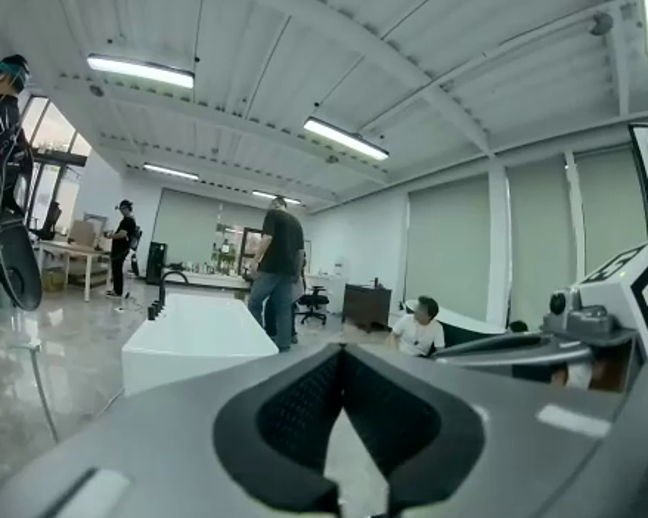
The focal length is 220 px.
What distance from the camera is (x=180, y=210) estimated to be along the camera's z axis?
495.8 cm

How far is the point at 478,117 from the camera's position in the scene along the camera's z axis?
1.84 metres

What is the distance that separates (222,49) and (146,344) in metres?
2.37

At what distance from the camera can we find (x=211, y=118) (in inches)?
92.25

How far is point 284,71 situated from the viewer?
5.672 feet

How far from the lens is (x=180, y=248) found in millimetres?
5071

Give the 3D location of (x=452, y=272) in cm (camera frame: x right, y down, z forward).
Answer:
(183.2, 21.5, 289.9)

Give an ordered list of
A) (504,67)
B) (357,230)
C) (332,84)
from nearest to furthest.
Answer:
1. (504,67)
2. (332,84)
3. (357,230)

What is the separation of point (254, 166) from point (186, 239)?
2642 millimetres

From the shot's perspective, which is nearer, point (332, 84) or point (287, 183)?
point (332, 84)

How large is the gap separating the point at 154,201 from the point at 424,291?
592.7 cm

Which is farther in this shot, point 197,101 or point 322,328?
point 322,328

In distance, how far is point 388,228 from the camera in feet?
12.89

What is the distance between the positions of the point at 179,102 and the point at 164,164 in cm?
215.6

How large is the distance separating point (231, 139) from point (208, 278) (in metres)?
3.68

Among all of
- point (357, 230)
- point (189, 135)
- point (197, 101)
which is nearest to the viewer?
point (197, 101)

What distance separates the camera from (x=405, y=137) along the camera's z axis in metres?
2.57

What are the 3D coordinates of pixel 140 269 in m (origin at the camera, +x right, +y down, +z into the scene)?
(-4.231, 0.305, 4.438)

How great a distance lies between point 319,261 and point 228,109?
4.13m

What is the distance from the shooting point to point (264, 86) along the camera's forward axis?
1.95 m

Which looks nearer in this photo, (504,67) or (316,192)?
(504,67)

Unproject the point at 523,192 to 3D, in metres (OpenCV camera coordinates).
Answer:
(2.422, -0.777, 2.045)

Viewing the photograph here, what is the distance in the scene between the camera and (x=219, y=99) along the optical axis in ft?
7.17
